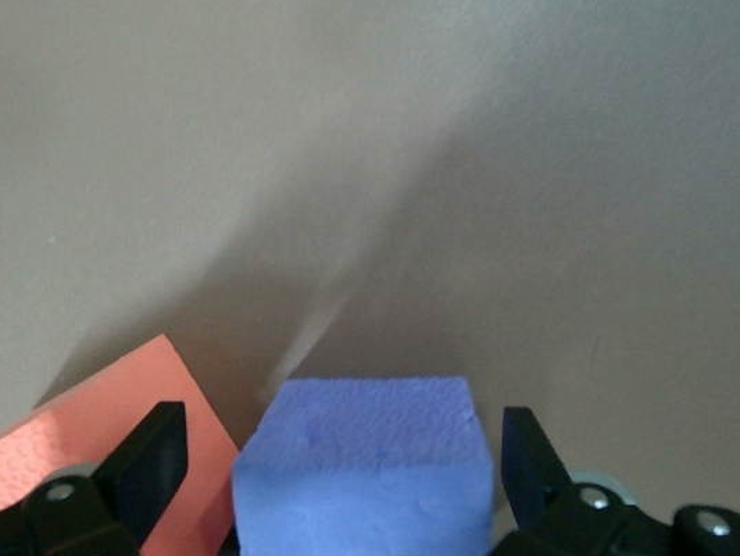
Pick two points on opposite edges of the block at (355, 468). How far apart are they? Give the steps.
Actual size ≈ 6.0 cm
Opposite edges: (233, 468), (492, 468)
Size in the image = 492 - 233 = 259 px
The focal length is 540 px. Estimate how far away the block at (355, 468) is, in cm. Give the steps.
Depth = focal length * actual size / size in the image = 540 * 6.0 / 259 = 12.5 cm
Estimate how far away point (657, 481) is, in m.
0.179
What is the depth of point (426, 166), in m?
0.172
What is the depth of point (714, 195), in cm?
16.8
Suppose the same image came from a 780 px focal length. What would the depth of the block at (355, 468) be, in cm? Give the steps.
Depth = focal length * actual size / size in the image = 780 * 6.0 / 259 = 18.1 cm
